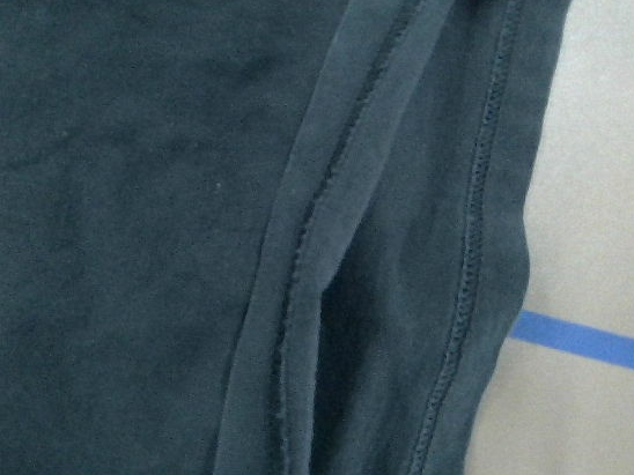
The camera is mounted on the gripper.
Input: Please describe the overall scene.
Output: A dark, bluish-grey cloth item with stitched edges fills most of the view. Two of its edges run roughly from top to bottom, with a shadowed gap between them. A pale surface is visible on the right, crossed by a blue strip.
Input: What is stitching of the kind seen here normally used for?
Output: It is normally used to hold folded or joined material in place and to prevent its edges from fraying.
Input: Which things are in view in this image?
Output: A dark piece of fabric, a pale surface and a blue strip are in view.
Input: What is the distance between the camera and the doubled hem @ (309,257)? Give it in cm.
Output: 15.7 cm
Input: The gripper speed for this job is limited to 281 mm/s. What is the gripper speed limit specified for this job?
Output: 281 mm/s
